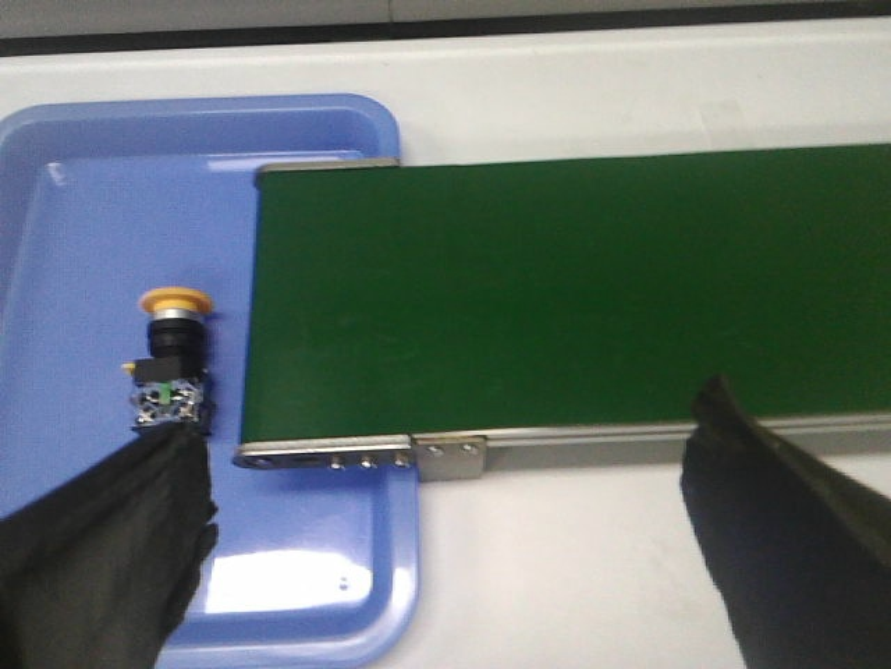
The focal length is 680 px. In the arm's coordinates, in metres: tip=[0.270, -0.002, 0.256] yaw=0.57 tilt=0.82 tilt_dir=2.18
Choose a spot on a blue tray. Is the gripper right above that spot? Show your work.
Blue tray: at (128, 198)
Where the gripper would land: (444, 598)
Error right in the picture ≈ -0.206 m
Error up in the picture ≈ 0.229 m
Picture right, in the arm's axes = (cos(yaw), sin(yaw)) = (cos(0.57), sin(0.57)) = (0.842, 0.540)
Picture up, in the arm's axes = (-sin(yaw), cos(yaw)) = (-0.540, 0.842)
Move = error right × picture right + error up × picture up = -0.206 × (0.842, 0.540) + 0.229 × (-0.540, 0.842) = (-0.297, 0.082) m
Goal = tip + move = (0.270, -0.002) + (-0.297, 0.082) = (-0.027, 0.080) m
Length of the move = √((-0.297)² + 0.082²) = 0.308 m
Lined up (within 0.02 m)? 0.308 ≥ 0.02, so no
